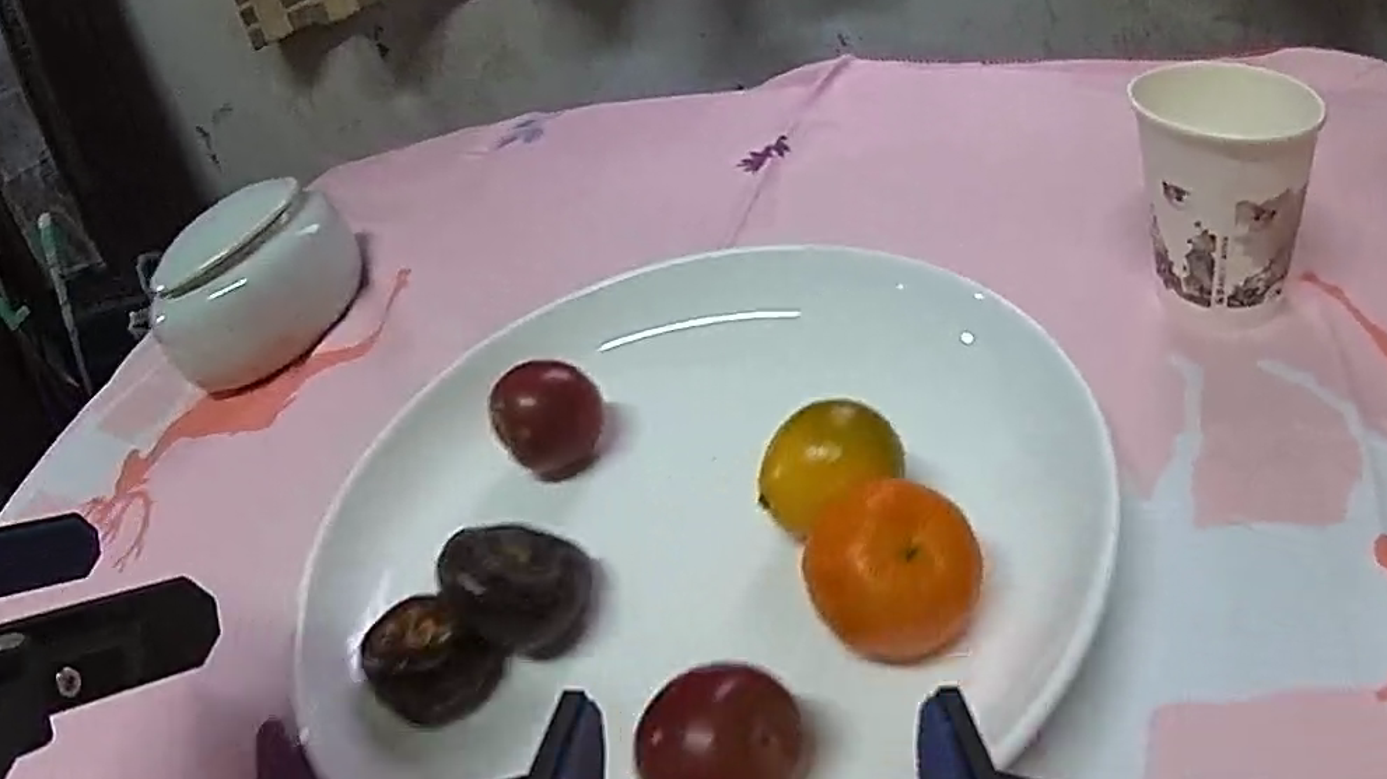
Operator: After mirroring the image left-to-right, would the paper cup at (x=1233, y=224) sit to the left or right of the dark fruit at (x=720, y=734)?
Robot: left
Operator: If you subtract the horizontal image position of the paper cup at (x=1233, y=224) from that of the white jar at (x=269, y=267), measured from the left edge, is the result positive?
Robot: no
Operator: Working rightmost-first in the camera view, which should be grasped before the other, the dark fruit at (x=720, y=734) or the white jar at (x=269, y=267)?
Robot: the dark fruit
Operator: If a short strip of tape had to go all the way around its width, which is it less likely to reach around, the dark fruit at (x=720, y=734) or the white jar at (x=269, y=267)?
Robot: the white jar
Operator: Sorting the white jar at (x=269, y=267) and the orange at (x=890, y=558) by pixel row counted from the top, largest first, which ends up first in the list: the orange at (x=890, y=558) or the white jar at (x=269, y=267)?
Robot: the orange
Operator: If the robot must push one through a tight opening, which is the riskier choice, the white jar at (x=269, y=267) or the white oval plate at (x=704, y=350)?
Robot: the white oval plate
